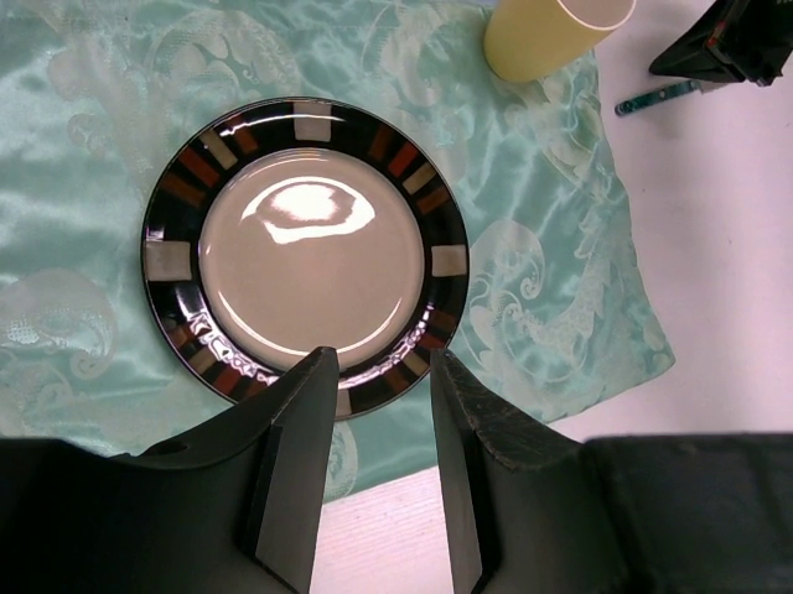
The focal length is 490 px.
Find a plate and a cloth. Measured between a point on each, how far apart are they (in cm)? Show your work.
Plate: at (304, 229), depth ≈ 34.5 cm
Cloth: at (112, 81), depth ≈ 31.1 cm
Difference in the image plane ≈ 15.0 cm
Depth difference = 34.5 - 31.1 = 3.4 cm
Total distance = √(difference in the image plane² + depth difference²) = √(15.0² + 3.4²) = 15.4 cm
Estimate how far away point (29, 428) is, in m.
0.285
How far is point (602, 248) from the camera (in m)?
0.436
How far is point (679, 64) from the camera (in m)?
0.444
